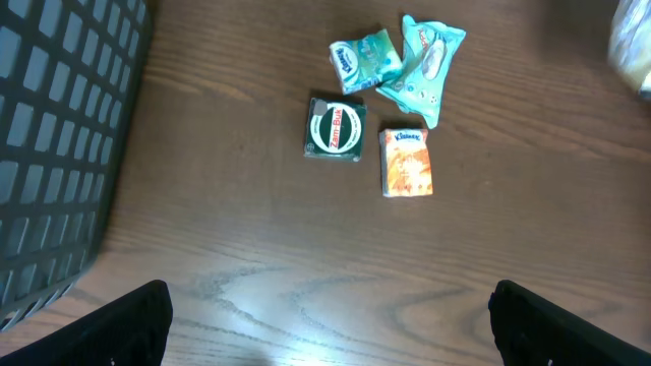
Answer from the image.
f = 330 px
Input: Should the end effector go left or right so it's aligned with the green box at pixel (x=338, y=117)? Reply in plain English.
Output: From what I can see, right.
Input: Should the end effector go left or right so it's aligned with the orange pack at pixel (x=405, y=156)? Reply in plain English.
Output: From what I can see, right.
Input: Should the end effector go left or right so it's aligned with the teal wipes pack at pixel (x=432, y=40)? Reply in plain English.
Output: From what I can see, right.
Input: How much distance separates the camera from the green box? Reply in plain English.
Output: Its depth is about 362 millimeters.
Input: camera to the orange pack at pixel (x=405, y=156) distance pls
Reply in plain English.
Output: Its depth is about 356 millimeters.
